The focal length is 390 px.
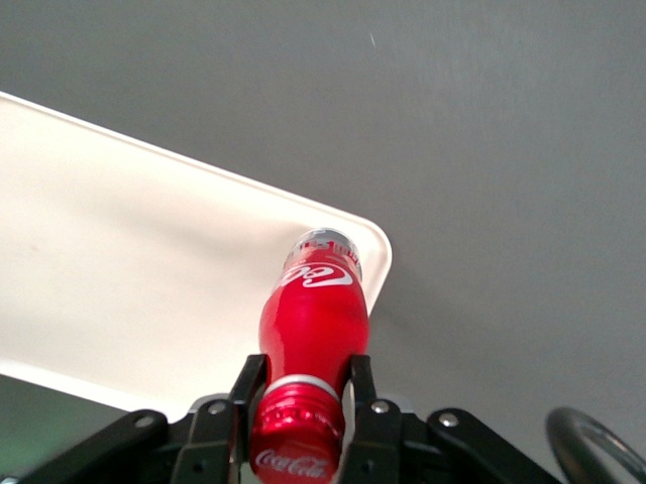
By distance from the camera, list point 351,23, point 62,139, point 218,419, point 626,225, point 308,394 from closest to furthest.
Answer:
1. point 218,419
2. point 308,394
3. point 351,23
4. point 62,139
5. point 626,225

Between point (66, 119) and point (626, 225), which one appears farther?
point (626, 225)

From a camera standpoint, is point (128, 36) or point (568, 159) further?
point (568, 159)

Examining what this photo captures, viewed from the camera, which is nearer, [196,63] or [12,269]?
[196,63]

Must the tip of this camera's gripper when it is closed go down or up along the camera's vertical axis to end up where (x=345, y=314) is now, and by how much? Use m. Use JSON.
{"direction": "up", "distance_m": 0.022}

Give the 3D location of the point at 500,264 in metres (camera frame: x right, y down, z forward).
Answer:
(0.156, 0.020, 0.350)

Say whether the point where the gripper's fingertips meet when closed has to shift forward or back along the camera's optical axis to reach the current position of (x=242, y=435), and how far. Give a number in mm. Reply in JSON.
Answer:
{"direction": "back", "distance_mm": 38}

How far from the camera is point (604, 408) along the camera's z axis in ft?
1.295

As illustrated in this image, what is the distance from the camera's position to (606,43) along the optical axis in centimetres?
29.8

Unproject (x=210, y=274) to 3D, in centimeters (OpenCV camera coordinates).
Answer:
(-10.5, 2.9, 34.7)

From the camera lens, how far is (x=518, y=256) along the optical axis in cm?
34.7

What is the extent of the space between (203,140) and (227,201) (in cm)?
5.3

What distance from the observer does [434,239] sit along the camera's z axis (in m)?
0.343

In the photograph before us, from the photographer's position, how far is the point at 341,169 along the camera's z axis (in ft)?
1.067

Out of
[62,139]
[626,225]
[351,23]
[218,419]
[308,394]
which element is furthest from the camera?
[626,225]

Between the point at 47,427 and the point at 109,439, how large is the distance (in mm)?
406

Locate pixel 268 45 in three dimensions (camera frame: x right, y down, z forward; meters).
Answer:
(-0.045, -0.152, 0.298)

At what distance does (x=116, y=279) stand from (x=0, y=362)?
0.152 metres

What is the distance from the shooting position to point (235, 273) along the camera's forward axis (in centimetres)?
34.7

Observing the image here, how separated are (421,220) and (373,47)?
0.144 m

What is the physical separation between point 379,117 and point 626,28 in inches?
7.77

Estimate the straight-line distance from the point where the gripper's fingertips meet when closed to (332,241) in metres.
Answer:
0.121

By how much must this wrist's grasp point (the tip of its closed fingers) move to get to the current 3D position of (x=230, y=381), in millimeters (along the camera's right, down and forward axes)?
(-85, 83, 224)

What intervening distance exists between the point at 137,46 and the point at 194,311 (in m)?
0.224

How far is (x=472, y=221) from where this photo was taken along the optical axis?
338 mm

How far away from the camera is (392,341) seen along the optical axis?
372mm

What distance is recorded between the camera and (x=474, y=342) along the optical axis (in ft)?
1.222
